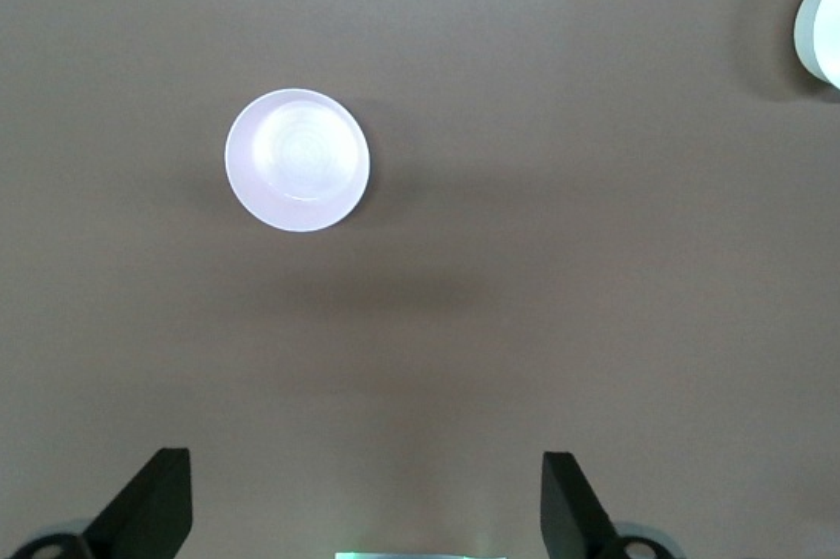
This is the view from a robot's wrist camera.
My fingers vs the pink bowl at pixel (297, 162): how far apart, left to right?
A: right 9 cm
B: left 9 cm
B: left 9 cm
Would moving the gripper 16 cm in its pointing direction leave it still before the pink bowl?
A: Yes
B: No
A: Yes
Please report the up or down distance, in the wrist camera image, between the gripper's pointing line and the pink bowl.
A: down 10 cm
B: up 10 cm
B: up 10 cm
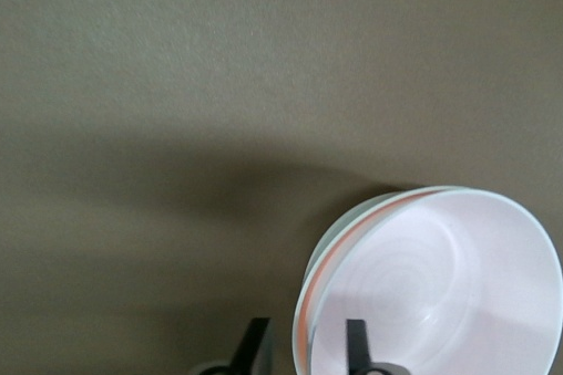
Please report the up or down distance, in the wrist camera image, between the gripper's pointing line and the white bowl at pixel (338, 243).
A: down 3 cm
B: up 3 cm
B: up 3 cm
